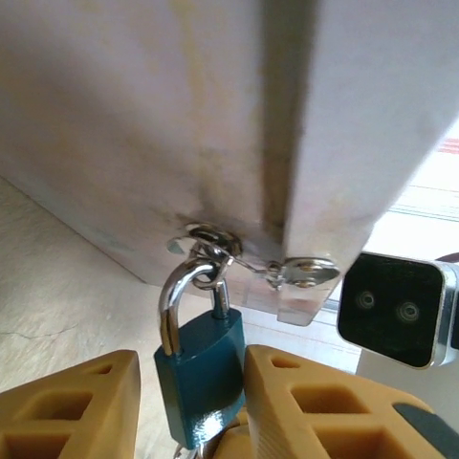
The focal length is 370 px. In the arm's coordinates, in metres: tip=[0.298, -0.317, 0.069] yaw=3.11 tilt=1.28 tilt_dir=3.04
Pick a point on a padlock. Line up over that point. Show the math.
Padlock: pixel (199, 358)
Where the gripper would land: (188, 363)
Offset right in the picture ≈ -0.003 m
Offset up in the picture ≈ 0.007 m
Picture right, in the arm's axes = (cos(yaw), sin(yaw)) = (cos(3.11), sin(3.11)) = (-1.000, 0.032)
Picture up, in the arm's axes = (-sin(yaw), cos(yaw)) = (-0.032, -1.000)
Move = offset right × picture right + offset up × picture up = -0.003 × (-1.000, 0.032) + 0.007 × (-0.032, -1.000) = (0.003, -0.007) m
New position = tip + move = (0.298, -0.317) + (0.003, -0.007) = (0.301, -0.324) m
Length of the move = √(0.003² + (-0.007)²) = 0.008 m
Already lined up (within 0.02 m)? 0.008 < 0.02, so yes
